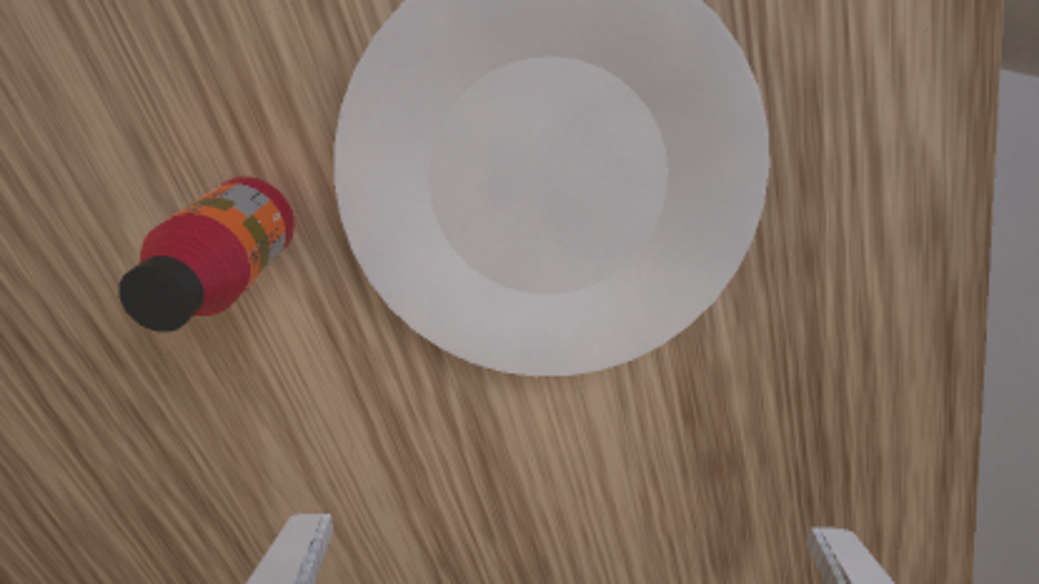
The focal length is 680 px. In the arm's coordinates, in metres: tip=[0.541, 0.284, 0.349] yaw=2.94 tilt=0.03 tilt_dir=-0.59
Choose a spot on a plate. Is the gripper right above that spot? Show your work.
Plate: pixel (552, 159)
Where the gripper would land: (557, 183)
Error right in the picture ≈ -0.002 m
Error up in the picture ≈ 0.012 m
Picture right, in the arm's axes = (cos(yaw), sin(yaw)) = (cos(2.94), sin(2.94)) = (-0.980, 0.200)
Picture up, in the arm's axes = (-sin(yaw), cos(yaw)) = (-0.200, -0.980)
Move = error right × picture right + error up × picture up = -0.002 × (-0.980, 0.200) + 0.012 × (-0.200, -0.980) = (0.000, -0.012) m
Target = tip + move = (0.541, 0.284) + (0.000, -0.012) = (0.541, 0.272) m
Length of the move = √(0.000² + (-0.012)²) = 0.012 m
Lined up (within 0.02 m)? 0.012 < 0.02, so yes
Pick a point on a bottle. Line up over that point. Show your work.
Bottle: pixel (206, 254)
Where the gripper would land: (557, 183)
Error right in the picture ≈ -0.153 m
Error up in the picture ≈ -0.013 m
Picture right, in the arm's axes = (cos(yaw), sin(yaw)) = (cos(2.94), sin(2.94)) = (-0.980, 0.200)
Picture up, in the arm's axes = (-sin(yaw), cos(yaw)) = (-0.200, -0.980)
Move = error right × picture right + error up × picture up = -0.153 × (-0.980, 0.200) + (-0.013) × (-0.200, -0.980) = (0.153, -0.018) m
Target = tip + move = (0.541, 0.284) + (0.153, -0.018) = (0.694, 0.266) m
Length of the move = √(0.153² + (-0.018)²) = 0.154 m
Lined up before moving (within 0.02 m)? 0.154 ≥ 0.02, so no
